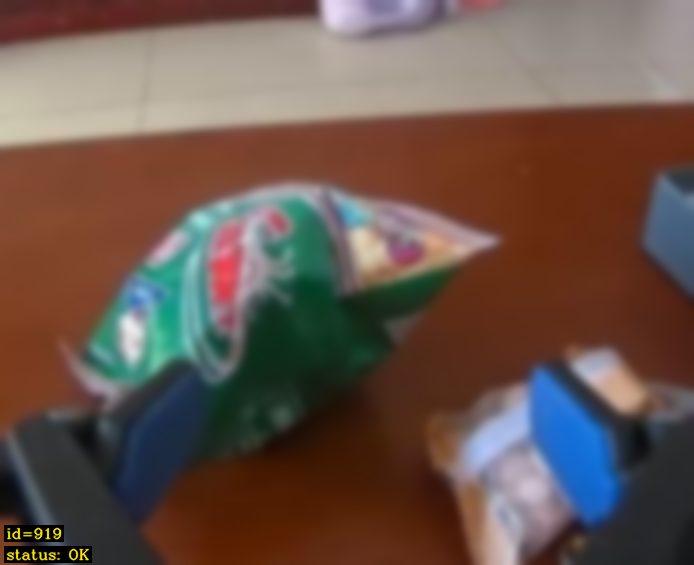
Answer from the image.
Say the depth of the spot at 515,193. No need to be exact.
Roughly 16 in

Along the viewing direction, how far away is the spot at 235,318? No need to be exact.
Roughly 9 in

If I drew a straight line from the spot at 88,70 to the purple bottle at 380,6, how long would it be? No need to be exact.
Roughly 27 in

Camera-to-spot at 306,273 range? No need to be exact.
Roughly 9 in

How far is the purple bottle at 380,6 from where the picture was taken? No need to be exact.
Roughly 66 in

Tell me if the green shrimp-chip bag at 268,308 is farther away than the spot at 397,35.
No

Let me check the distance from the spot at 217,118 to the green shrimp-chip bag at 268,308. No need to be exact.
Roughly 49 in

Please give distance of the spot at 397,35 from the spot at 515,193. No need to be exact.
Roughly 57 in

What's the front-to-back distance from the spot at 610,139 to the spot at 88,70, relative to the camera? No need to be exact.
Roughly 46 in

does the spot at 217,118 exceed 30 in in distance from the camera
Yes

